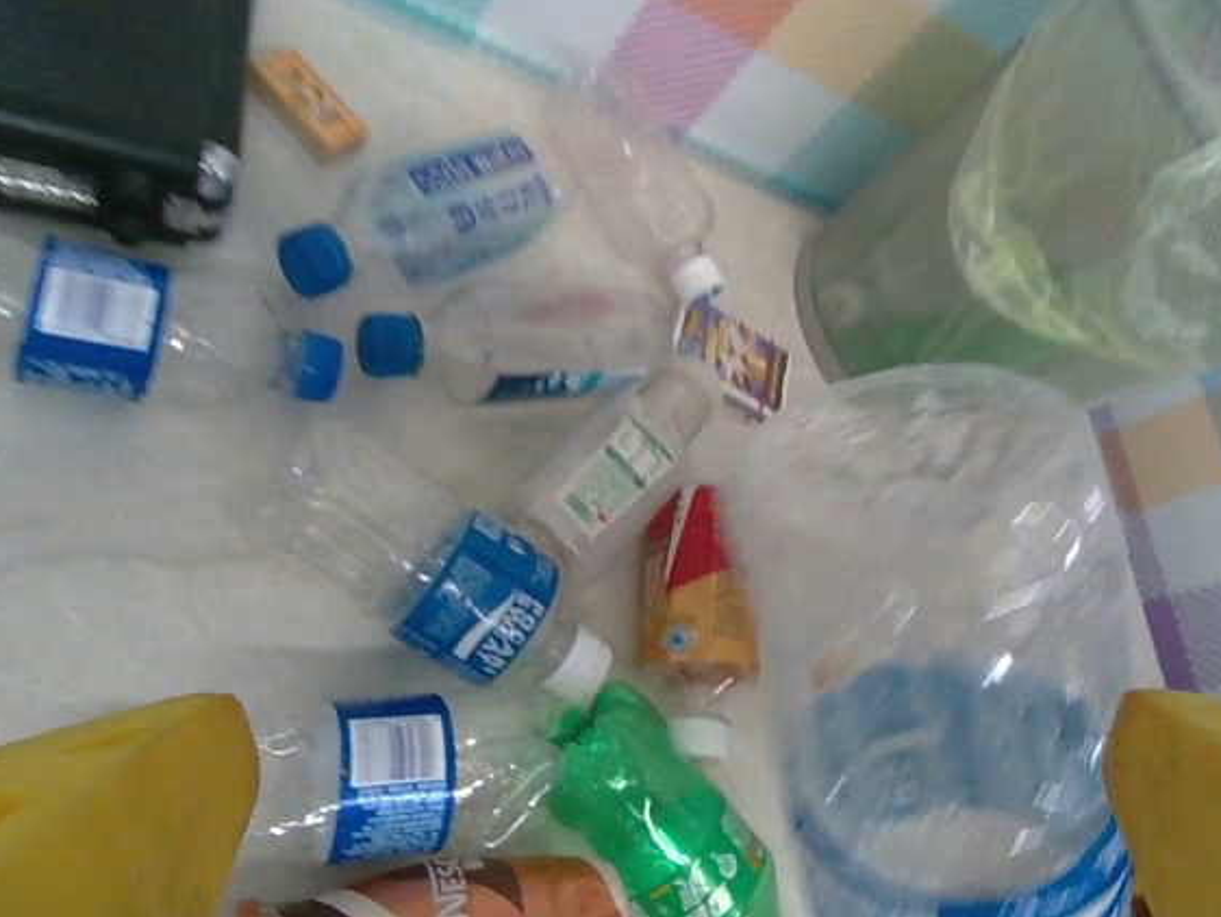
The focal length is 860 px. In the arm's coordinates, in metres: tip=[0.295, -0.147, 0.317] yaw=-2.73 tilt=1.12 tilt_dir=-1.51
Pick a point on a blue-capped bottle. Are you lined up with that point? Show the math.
Blue-capped bottle: at (83, 318)
Where the gripper would land, going straight down: (197, 877)
Error right in the picture ≈ -0.093 m
Error up in the picture ≈ 0.172 m
Picture right, in the arm's axes = (cos(yaw), sin(yaw)) = (cos(-2.73), sin(-2.73)) = (-0.916, -0.400)
Picture up, in the arm's axes = (-sin(yaw), cos(yaw)) = (0.400, -0.916)
Move = error right × picture right + error up × picture up = -0.093 × (-0.916, -0.400) + 0.172 × (0.400, -0.916) = (0.154, -0.120) m
Goal = tip + move = (0.295, -0.147) + (0.154, -0.120) = (0.449, -0.267) m
Length of the move = √(0.154² + (-0.120)²) = 0.195 m
Lined up (within 0.02 m)? 0.195 ≥ 0.02, so no
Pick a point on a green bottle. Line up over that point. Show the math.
Green bottle: at (691, 861)
Where the gripper would land, going straight down: (197, 877)
Error right in the picture ≈ 0.172 m
Error up in the picture ≈ 0.008 m
Picture right, in the arm's axes = (cos(yaw), sin(yaw)) = (cos(-2.73), sin(-2.73)) = (-0.916, -0.400)
Picture up, in the arm's axes = (-sin(yaw), cos(yaw)) = (0.400, -0.916)
Move = error right × picture right + error up × picture up = 0.172 × (-0.916, -0.400) + 0.008 × (0.400, -0.916) = (-0.154, -0.076) m
Goal = tip + move = (0.295, -0.147) + (-0.154, -0.076) = (0.141, -0.223) m
Length of the move = √((-0.154)² + (-0.076)²) = 0.172 m
Lined up before the move (within 0.02 m)? 0.172 ≥ 0.02, so no
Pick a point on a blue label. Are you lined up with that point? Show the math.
Blue label: at (396, 800)
Where the gripper would land, going straight down: (197, 877)
Error right in the picture ≈ 0.048 m
Error up in the picture ≈ 0.023 m
Picture right, in the arm's axes = (cos(yaw), sin(yaw)) = (cos(-2.73), sin(-2.73)) = (-0.916, -0.400)
Picture up, in the arm's axes = (-sin(yaw), cos(yaw)) = (0.400, -0.916)
Move = error right × picture right + error up × picture up = 0.048 × (-0.916, -0.400) + 0.023 × (0.400, -0.916) = (-0.035, -0.040) m
Goal = tip + move = (0.295, -0.147) + (-0.035, -0.040) = (0.260, -0.187) m
Length of the move = √((-0.035)² + (-0.040)²) = 0.053 m
Lined up (within 0.02 m)? 0.053 ≥ 0.02, so no
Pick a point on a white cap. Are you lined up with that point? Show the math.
White cap: at (585, 666)
Where the gripper would land, going straight down: (197, 877)
Error right in the picture ≈ 0.125 m
Error up in the picture ≈ 0.083 m
Picture right, in the arm's axes = (cos(yaw), sin(yaw)) = (cos(-2.73), sin(-2.73)) = (-0.916, -0.400)
Picture up, in the arm's axes = (-sin(yaw), cos(yaw)) = (0.400, -0.916)
Move = error right × picture right + error up × picture up = 0.125 × (-0.916, -0.400) + 0.083 × (0.400, -0.916) = (-0.081, -0.126) m
Goal = tip + move = (0.295, -0.147) + (-0.081, -0.126) = (0.214, -0.273) m
Length of the move = √((-0.081)² + (-0.126)²) = 0.150 m
Lined up (within 0.02 m)? 0.150 ≥ 0.02, so no
